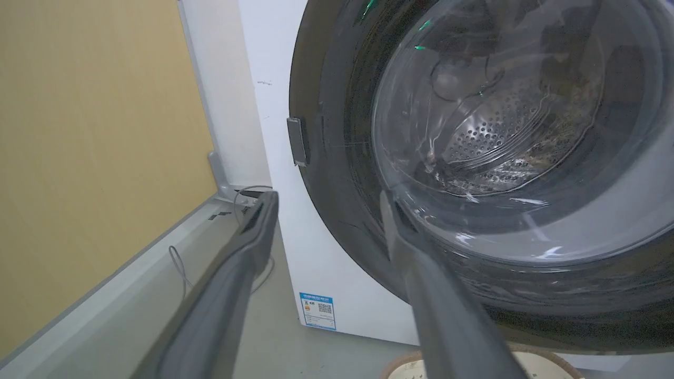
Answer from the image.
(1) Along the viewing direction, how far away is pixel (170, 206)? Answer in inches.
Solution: approx. 33.9 inches
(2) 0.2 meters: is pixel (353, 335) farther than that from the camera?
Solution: yes
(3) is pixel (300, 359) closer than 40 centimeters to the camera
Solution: no
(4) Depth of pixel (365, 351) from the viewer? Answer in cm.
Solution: approx. 54.1 centimeters
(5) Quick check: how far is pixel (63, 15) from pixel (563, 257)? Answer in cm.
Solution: approx. 103.0 centimeters
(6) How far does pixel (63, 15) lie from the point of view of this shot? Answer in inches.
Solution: approx. 20.4 inches
